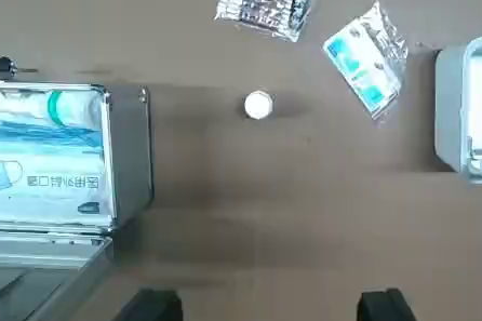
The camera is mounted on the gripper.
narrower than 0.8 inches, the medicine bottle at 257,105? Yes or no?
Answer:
No
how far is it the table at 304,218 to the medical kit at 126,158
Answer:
9.3 inches
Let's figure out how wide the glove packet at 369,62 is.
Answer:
3.5 inches
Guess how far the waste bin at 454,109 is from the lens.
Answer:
17.5 inches
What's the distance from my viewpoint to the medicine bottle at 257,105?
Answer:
18.7 inches
